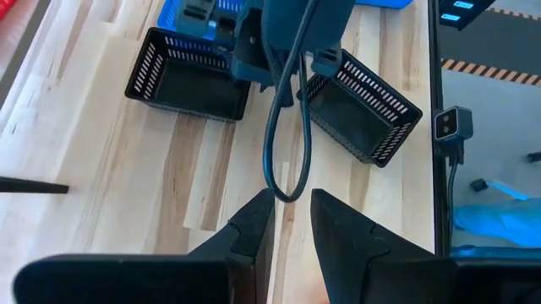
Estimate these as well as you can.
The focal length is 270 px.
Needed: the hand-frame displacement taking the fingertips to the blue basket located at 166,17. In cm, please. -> 16.6 cm to the left, 10.8 cm up and 34.2 cm forward
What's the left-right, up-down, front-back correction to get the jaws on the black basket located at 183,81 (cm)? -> 15.1 cm to the left, 1.7 cm up and 34.1 cm forward
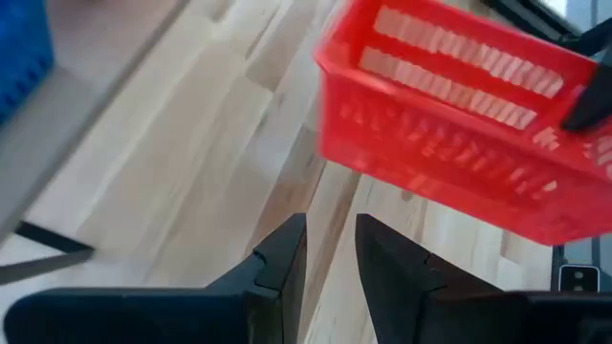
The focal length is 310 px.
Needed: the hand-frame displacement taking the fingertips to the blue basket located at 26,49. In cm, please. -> 12.2 cm to the left, 6.1 cm up and 3.5 cm forward
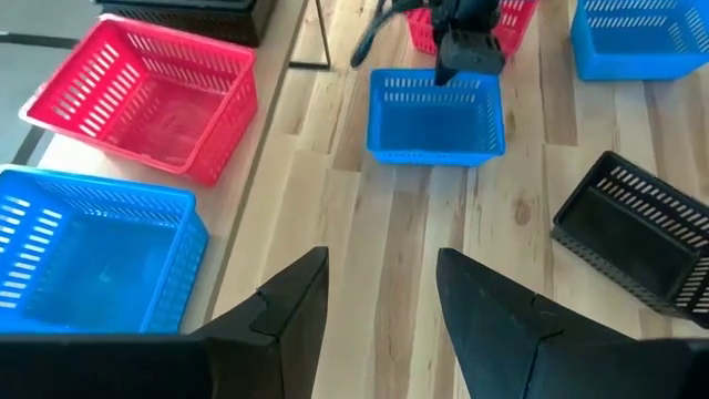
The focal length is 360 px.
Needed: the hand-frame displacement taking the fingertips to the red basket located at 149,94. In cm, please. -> 21.0 cm to the left, 3.6 cm up and 25.8 cm forward
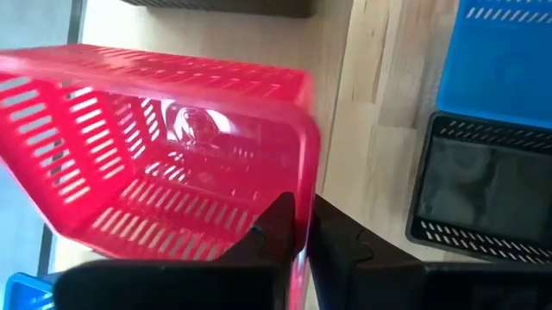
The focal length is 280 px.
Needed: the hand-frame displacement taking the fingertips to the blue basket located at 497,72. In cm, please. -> 20.0 cm to the right, 4.1 cm up and 18.3 cm forward
